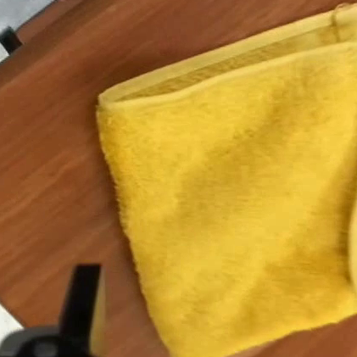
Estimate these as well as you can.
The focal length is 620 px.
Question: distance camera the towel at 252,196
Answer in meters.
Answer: Approx. 0.343 m

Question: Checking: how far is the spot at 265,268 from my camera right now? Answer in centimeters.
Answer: Approx. 36.0 cm

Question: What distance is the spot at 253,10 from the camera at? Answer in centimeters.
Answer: Approx. 32.6 cm

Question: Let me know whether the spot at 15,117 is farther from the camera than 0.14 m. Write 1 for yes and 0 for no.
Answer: 1

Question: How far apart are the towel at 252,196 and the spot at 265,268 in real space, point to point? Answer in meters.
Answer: Approx. 0.047 m

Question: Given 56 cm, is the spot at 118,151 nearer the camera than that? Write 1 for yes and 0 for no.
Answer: 1

